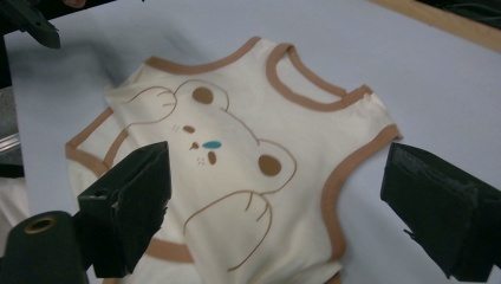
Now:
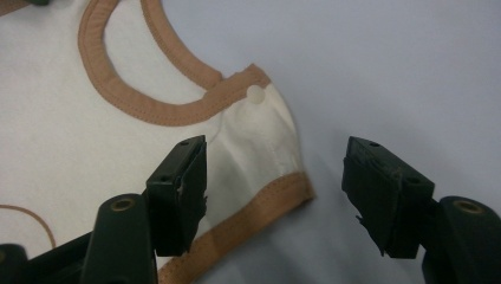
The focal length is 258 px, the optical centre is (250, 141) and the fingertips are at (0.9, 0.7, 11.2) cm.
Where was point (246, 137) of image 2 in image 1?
[367, 114]
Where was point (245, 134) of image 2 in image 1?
[366, 113]
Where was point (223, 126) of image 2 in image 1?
[354, 110]
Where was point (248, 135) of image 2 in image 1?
[368, 113]
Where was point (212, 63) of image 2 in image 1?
[338, 85]
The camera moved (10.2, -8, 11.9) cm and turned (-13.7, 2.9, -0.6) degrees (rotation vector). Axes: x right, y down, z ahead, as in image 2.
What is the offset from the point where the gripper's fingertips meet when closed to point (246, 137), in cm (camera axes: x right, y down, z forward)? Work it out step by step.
In image 1: (367, 114)
Lens distortion: small
Corrected for the turn = (367, 114) rotated by (13.7, -2.9, 0.6) degrees = (358, 51)
Disparity in x = 358 − 246 = 112 px
Pixels from centre = 358 − 250 = 108 px
Depth = (focal length × move right − pixels from centre × move ahead) / disparity = (258 × 10.2 − 108 × 11.9) / 112 = (2631.6 − 1285.2) / 112 = 1346.4 / 112 = 12.0 cm
Right of the camera = (x − centre x) × depth / focal length = (246 − 250) × 12.0 / 258 = -0.2 cm
Down from the camera = (y − centre y) × depth / focal length = (137 − 141) × 12.0 / 258 = -0.2 cm
Offset = (right, down, depth) − fingertips = (-0.2, -0.2, 12.0) − (0.9, 0.7, 11.2) = (-1.1, -0.9, 0.8) cm
Would the fingertips close on that exact spot? maybe
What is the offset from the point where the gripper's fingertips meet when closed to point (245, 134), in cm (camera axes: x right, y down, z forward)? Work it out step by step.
In image 1: (366, 113)
Lens distortion: small
Corrected for the turn = (366, 113) rotated by (13.7, -2.9, 0.6) degrees = (357, 50)
Disparity in x = 357 − 245 = 112 px
Pixels from centre = 357 − 250 = 107 px
Depth = (focal length × move right − pixels from centre × move ahead) / disparity = (258 × 10.2 − 107 × 11.9) / 112 = (2631.6 − 1273.3) / 112 = 1358.3 / 112 = 12.1 cm
Right of the camera = (x − centre x) × depth / focal length = (245 − 250) × 12.1 / 258 = -0.2 cm
Down from the camera = (y − centre y) × depth / focal length = (134 − 141) × 12.1 / 258 = -0.3 cm
Offset = (right, down, depth) − fingertips = (-0.2, -0.3, 12.1) − (0.9, 0.7, 11.2) = (-1.1, -1.0, 0.9) cm
Would the fingertips close on that exact spot? maybe
